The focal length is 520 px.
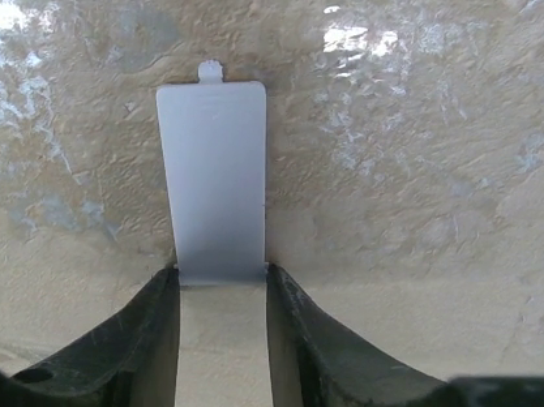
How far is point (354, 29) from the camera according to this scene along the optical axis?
10.8 cm

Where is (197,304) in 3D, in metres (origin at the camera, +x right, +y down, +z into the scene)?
(-0.023, 0.031, 0.156)

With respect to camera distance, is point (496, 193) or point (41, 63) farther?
point (496, 193)

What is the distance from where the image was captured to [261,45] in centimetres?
10.8

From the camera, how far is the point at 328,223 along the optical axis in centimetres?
13.9

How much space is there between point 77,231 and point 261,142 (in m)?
0.056

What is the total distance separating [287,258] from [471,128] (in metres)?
0.058

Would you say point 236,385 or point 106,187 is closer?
point 106,187

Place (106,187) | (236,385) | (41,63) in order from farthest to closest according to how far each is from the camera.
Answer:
(236,385), (106,187), (41,63)

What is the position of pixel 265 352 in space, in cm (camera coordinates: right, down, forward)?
(-0.2, 5.0, 17.3)

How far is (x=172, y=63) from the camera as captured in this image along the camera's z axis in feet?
0.357

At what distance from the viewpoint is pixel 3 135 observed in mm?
115

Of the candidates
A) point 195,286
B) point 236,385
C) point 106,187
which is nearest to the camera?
point 106,187

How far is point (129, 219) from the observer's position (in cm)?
13.4

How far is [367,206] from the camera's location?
0.137 m

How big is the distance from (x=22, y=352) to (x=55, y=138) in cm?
8.8

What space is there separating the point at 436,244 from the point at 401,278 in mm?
15

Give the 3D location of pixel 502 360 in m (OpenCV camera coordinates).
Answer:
(0.080, 0.055, 0.183)

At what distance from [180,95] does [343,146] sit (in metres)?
0.041

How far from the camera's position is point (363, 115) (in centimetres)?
12.0

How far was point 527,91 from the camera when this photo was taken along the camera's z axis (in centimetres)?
12.0

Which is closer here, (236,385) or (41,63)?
(41,63)

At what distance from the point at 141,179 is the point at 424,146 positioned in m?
0.069
